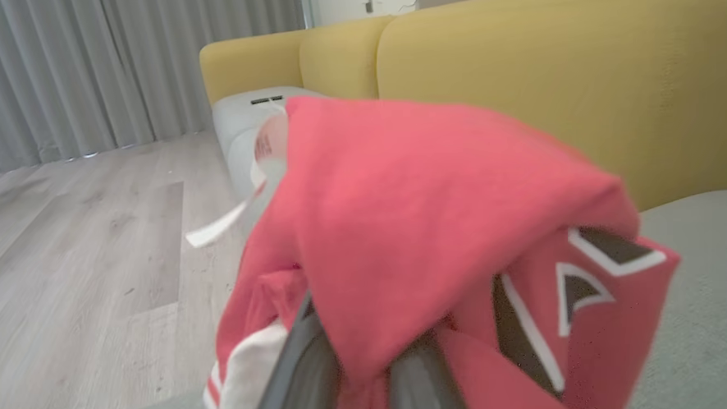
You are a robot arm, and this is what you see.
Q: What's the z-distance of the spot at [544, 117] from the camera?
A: 0.85 m.
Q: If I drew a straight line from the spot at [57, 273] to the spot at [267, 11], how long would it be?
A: 2.72 m.
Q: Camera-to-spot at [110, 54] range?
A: 3.00 m.
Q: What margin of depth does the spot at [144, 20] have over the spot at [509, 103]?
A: 2.08 m.
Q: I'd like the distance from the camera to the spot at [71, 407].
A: 0.80 m.
